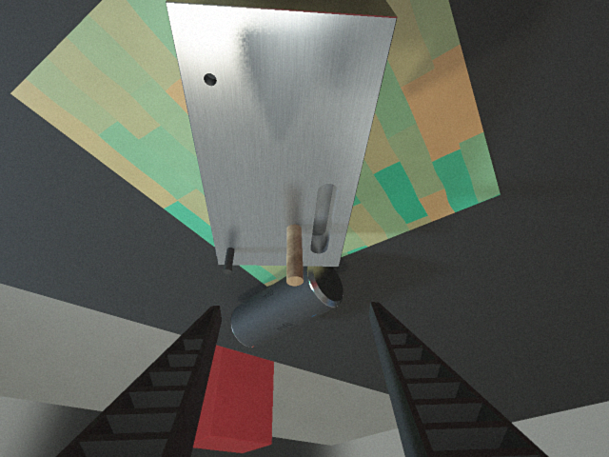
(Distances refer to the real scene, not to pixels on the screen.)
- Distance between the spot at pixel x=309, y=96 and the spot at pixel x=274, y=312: 23.4 cm
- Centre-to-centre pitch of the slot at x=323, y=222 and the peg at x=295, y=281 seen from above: 2.3 cm
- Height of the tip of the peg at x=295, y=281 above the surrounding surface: 4.8 cm
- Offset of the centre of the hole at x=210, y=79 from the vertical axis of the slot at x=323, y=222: 12.7 cm
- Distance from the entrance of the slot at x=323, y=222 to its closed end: 2.0 cm
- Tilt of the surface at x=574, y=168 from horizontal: 0°
